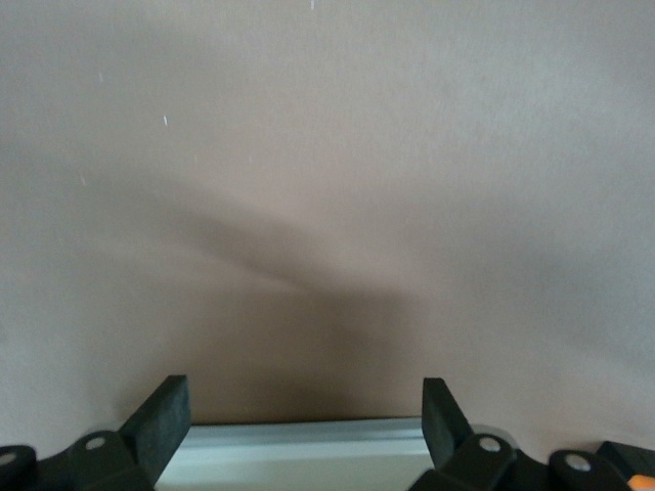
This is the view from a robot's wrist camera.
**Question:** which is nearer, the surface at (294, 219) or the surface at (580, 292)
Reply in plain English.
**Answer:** Should be the surface at (294, 219).

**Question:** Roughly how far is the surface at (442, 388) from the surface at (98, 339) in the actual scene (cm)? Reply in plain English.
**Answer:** Around 23.0 cm.

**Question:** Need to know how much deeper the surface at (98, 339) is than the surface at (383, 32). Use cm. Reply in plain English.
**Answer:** The gap is 6.0 cm.

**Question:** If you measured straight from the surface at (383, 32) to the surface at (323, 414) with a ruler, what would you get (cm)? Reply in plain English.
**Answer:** The distance is about 26.2 cm.

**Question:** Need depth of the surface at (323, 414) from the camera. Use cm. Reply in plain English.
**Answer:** Roughly 30.5 cm from the viewpoint.

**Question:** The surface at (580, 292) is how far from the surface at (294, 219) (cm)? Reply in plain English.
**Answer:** Around 20.7 cm.

